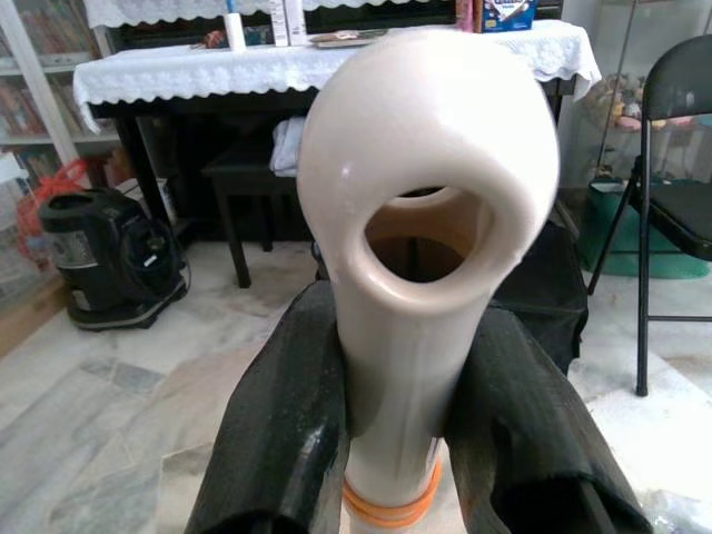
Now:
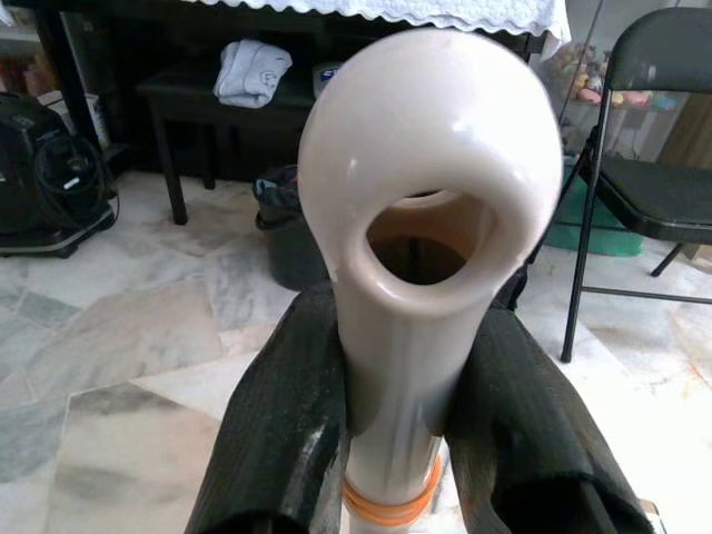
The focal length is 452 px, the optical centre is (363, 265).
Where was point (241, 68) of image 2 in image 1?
[293, 143]
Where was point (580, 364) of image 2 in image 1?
[659, 397]
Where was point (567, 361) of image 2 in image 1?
[644, 394]
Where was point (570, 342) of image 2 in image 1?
[643, 373]
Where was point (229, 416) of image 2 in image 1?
on the gripper
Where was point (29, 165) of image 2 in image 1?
[116, 249]
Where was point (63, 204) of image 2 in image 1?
[145, 280]
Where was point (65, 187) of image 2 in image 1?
[145, 265]
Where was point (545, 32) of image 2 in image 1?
[575, 75]
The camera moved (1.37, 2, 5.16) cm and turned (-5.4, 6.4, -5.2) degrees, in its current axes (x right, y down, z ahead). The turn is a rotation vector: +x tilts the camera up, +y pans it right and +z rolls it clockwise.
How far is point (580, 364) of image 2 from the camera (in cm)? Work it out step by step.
In image 1: (659, 397)
Lens distortion: small
Corrected for the turn = (659, 397) rotated by (5.4, -6.4, 5.2) degrees = (576, 367)
Parallax in x = 576 - 580 = -4 px, too small to triangulate
Depth by eye ≈ 107.5 cm
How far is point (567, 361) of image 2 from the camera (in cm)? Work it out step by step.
In image 1: (644, 394)
Lens distortion: small
Corrected for the turn = (644, 394) rotated by (5.4, -6.4, 5.2) degrees = (563, 364)
Parallax in x = 563 - 567 = -4 px, too small to triangulate
Depth by eye ≈ 106.9 cm
